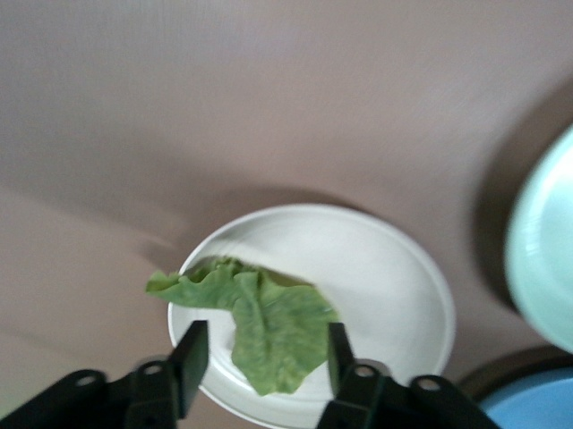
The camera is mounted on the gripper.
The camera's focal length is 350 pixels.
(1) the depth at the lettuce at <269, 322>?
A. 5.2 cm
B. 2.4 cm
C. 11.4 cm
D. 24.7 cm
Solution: D
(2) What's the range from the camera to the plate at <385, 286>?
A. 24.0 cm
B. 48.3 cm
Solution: A
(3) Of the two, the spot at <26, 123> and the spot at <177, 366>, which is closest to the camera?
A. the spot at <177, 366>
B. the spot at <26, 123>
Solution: A
